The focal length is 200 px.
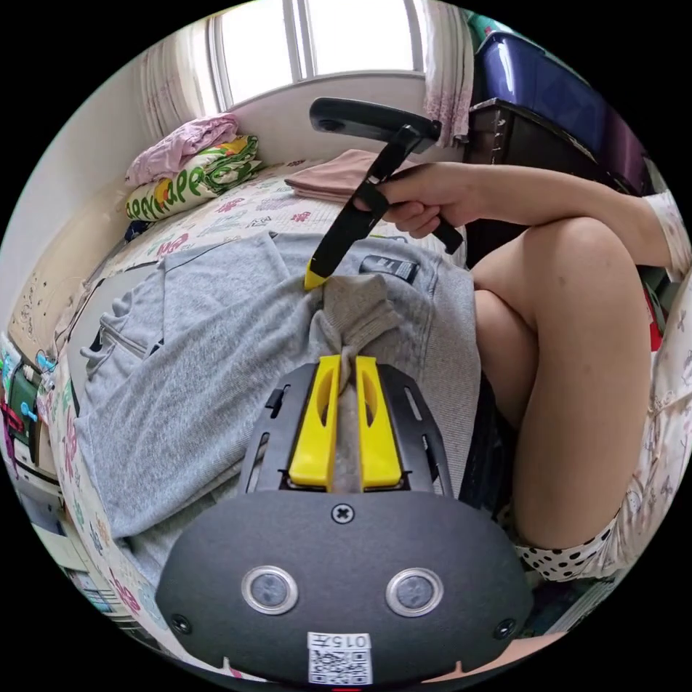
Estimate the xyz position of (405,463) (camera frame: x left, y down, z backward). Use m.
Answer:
(-0.021, 0.042, -0.063)

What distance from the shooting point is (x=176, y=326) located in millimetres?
249

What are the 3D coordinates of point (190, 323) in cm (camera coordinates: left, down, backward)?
(22.7, -3.5, -24.8)

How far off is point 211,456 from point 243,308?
16.8 cm

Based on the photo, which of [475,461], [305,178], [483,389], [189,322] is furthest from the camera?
[305,178]

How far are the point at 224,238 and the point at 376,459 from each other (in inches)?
22.33

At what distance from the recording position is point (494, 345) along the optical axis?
207 millimetres

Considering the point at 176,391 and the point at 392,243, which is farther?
the point at 392,243

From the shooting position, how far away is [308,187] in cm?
48.4

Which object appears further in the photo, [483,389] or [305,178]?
[305,178]

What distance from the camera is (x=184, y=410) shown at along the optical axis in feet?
0.56

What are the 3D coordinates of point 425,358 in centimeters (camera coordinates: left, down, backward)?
(-7.9, 1.2, -19.2)

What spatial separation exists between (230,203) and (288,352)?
2.776ft

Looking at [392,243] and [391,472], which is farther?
[392,243]

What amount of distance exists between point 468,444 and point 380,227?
1.295 feet

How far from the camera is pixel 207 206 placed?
71.0cm

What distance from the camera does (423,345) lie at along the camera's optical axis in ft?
0.65

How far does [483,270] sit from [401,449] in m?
0.29

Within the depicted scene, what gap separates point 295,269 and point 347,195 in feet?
1.03

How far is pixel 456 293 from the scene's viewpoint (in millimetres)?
240

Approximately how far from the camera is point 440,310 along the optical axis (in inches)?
8.79

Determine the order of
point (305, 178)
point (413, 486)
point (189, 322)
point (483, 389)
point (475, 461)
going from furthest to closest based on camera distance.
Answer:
point (305, 178) > point (189, 322) > point (483, 389) > point (475, 461) > point (413, 486)

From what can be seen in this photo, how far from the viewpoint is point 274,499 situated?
0.05 m
